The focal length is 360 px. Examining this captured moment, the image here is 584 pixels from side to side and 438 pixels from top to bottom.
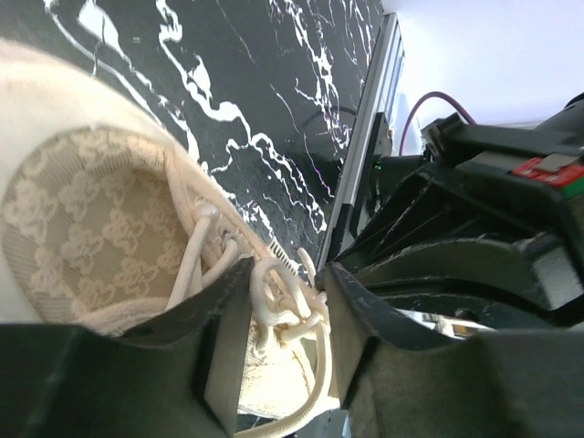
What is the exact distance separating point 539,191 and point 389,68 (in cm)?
52.4

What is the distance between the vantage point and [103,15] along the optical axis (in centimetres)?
15.3

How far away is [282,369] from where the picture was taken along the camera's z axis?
0.156 metres

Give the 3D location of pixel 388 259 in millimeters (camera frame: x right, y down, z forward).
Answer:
(40, 16, 151)

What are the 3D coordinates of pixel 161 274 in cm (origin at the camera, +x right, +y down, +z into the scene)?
(-5.2, 2.0, 13.8)

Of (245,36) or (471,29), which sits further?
(471,29)

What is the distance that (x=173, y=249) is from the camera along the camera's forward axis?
0.142 metres

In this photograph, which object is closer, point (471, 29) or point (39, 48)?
point (39, 48)

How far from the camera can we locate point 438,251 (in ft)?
0.419

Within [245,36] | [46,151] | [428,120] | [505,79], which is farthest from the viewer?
[428,120]

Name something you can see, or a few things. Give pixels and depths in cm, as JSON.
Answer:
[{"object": "patterned shoe", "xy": [83, 210], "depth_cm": 11.0}]

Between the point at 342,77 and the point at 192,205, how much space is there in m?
0.318

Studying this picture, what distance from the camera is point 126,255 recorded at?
0.128 metres

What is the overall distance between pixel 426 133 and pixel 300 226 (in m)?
0.164

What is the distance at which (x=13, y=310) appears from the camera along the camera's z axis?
0.085m

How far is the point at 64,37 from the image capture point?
14.0cm

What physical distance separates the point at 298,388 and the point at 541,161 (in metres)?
0.133

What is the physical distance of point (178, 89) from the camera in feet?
0.625
